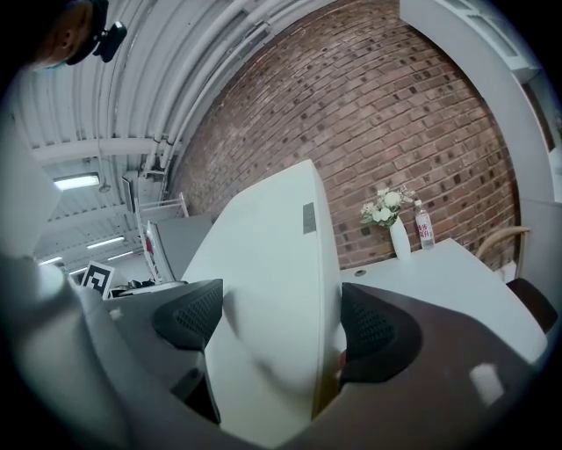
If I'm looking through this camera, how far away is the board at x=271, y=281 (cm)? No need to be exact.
approx. 8 centimeters

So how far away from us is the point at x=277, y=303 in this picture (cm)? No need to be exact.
approx. 7 centimeters

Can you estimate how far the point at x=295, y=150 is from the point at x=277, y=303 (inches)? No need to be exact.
approx. 31 inches

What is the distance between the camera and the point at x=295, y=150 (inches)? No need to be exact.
approx. 28 inches

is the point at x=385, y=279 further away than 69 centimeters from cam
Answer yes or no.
no

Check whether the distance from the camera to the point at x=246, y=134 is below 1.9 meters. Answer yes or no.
yes

